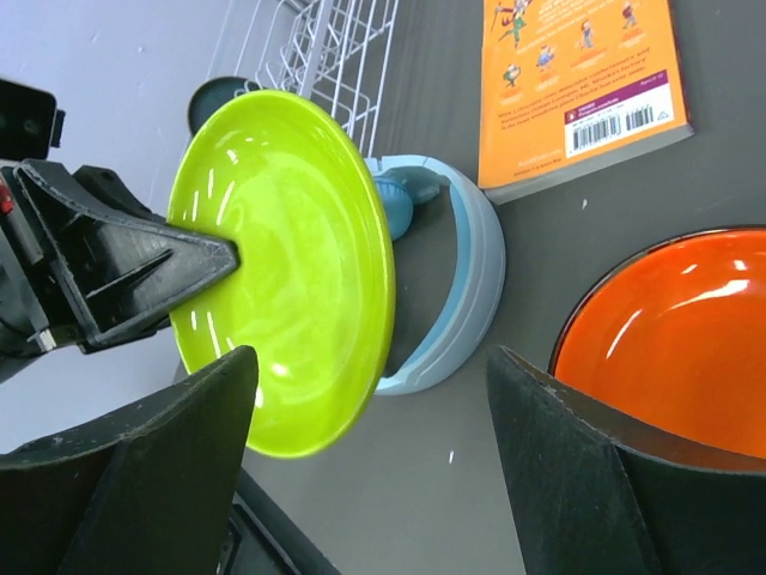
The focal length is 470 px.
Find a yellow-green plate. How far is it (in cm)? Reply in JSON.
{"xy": [272, 179], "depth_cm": 20.5}
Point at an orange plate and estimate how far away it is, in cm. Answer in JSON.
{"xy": [663, 342], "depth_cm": 22.9}
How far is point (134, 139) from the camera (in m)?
0.700
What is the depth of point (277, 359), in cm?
21.1
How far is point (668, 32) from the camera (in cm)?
27.3
